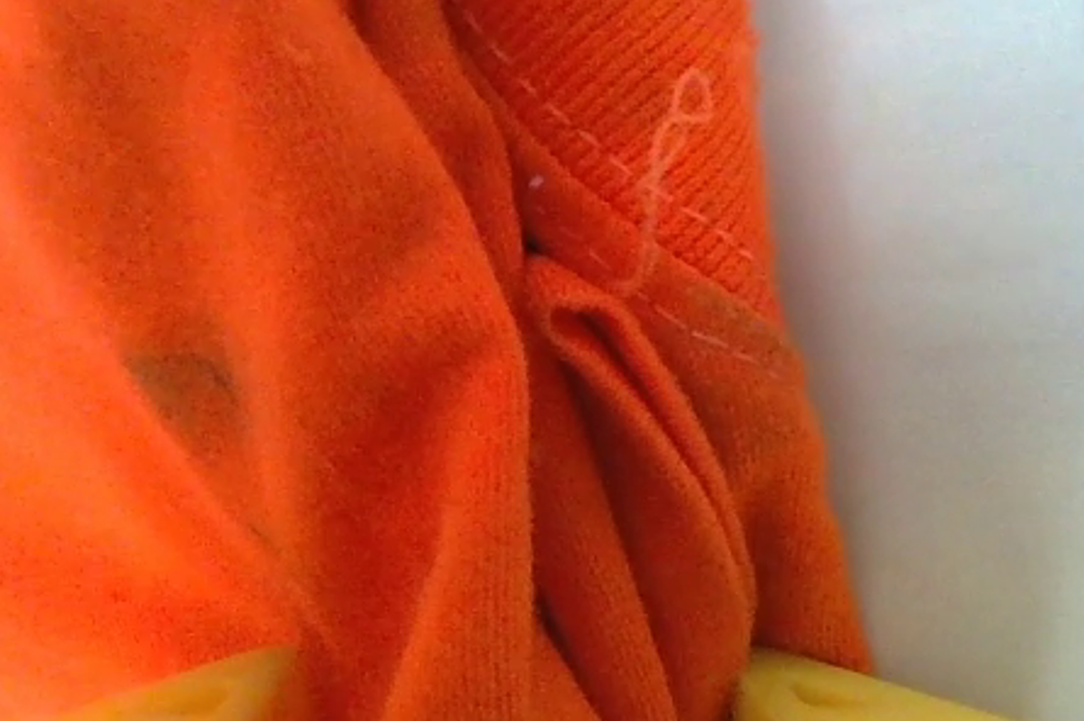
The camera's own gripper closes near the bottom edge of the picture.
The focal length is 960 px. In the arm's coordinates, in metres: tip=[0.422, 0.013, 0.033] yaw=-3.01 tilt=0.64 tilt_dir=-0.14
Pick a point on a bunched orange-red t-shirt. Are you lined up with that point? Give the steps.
Bunched orange-red t-shirt: pixel (444, 366)
Where the gripper would land if lowered vertically: (509, 696)
Error right in the picture: about 0.001 m
Error up in the picture: about 0.036 m
Picture right, in the arm's axes = (cos(yaw), sin(yaw)) = (cos(-3.01), sin(-3.01)) = (-0.991, -0.131)
Picture up, in the arm's axes = (-sin(yaw), cos(yaw)) = (0.131, -0.991)
Move = error right * picture right + error up * picture up = 0.001 * (-0.991, -0.131) + 0.036 * (0.131, -0.991) = (0.004, -0.036) m
New position = tip + move = (0.422, 0.013) + (0.004, -0.036) = (0.426, -0.023) m
Length of the move = sqrt(0.004^2 + (-0.036)^2) = 0.036 m
Lined up (within 0.02 m)? 0.036 >= 0.02, so no
